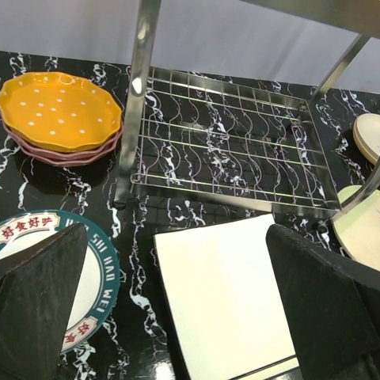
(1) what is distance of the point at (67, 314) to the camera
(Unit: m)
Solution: approximately 0.121 meters
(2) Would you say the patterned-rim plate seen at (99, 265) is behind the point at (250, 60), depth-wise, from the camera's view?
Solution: no
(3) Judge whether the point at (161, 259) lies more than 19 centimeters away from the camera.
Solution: yes
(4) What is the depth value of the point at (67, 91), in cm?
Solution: approximately 56.3 centimeters
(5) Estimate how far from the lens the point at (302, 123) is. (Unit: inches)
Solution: approximately 27.1 inches
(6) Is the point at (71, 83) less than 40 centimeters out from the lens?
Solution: no
